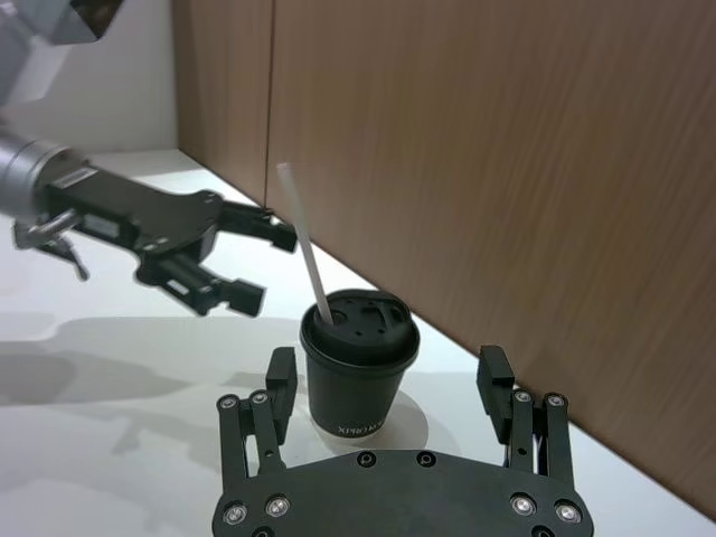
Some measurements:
If I'm looking through this camera, how far away is point (74, 239)? Give it in centimeters. Tell me briefly.

Estimated at 53.6 cm.

What is the depth value of point (188, 405)? Give it in centimeters. Tell me briefly.

About 36.4 cm from the camera.

Which is at less depth: point (359, 192) or point (324, 374)? Tell me briefly.

I'd say point (324, 374).

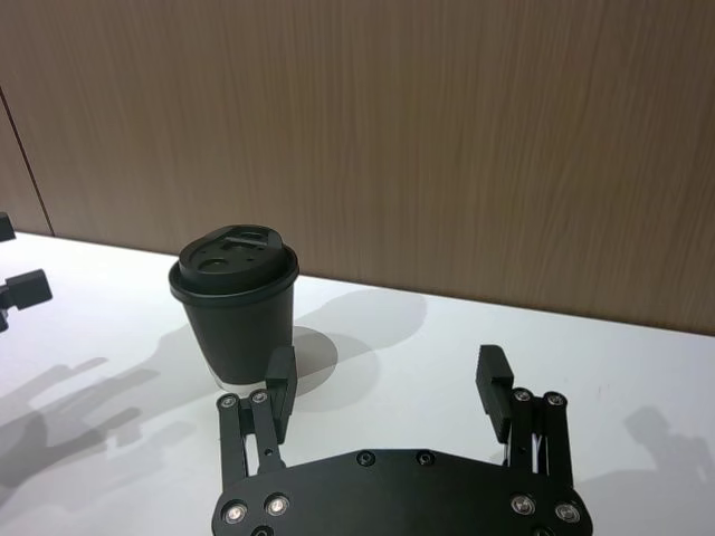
If I'm looking through this camera, how far away is point (450, 230)? Give it in centimeters. Tell me briefly.

Estimated at 41.6 cm.

What is the depth value of point (130, 257)? Give it in centimeters. Tell me briefly.

About 54.2 cm from the camera.

Which is at less depth: point (165, 221) or point (686, 222)? Tell me briefly.

I'd say point (686, 222).

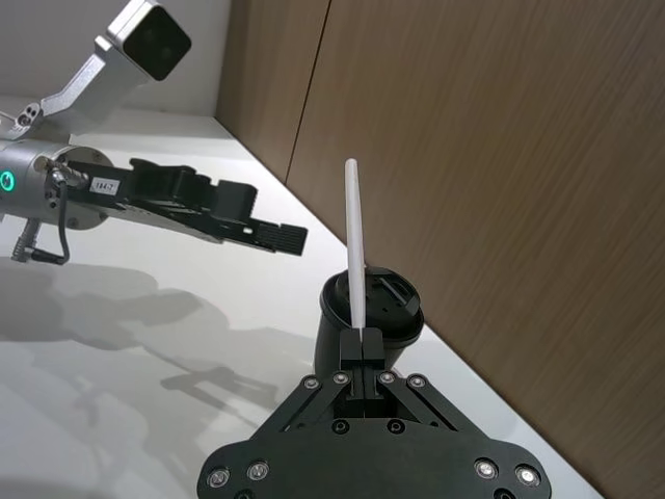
If I'm looking through this camera, how far away is point (380, 237)? Give it in centimeters. Tell me briefly.

Estimated at 55.7 cm.

What is the depth value of point (130, 70)? Give it in centimeters. Tell me briefly.

About 31.1 cm from the camera.

Which is at less depth: point (306, 474) or point (590, 66)? Tell me briefly.

I'd say point (306, 474).

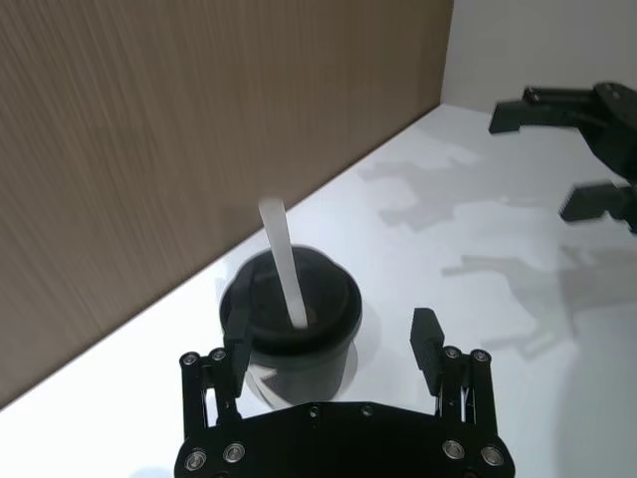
If I'm looking through this camera, how far away is point (569, 339)? Give it in centimeters. Tell me briefly.

Estimated at 35.4 cm.

What is the depth value of point (341, 127)? Give it in centimeters. Tell me briefly.

About 50.8 cm from the camera.

Which is at less depth: point (83, 401) or point (509, 36)? Tell me briefly.

I'd say point (83, 401).

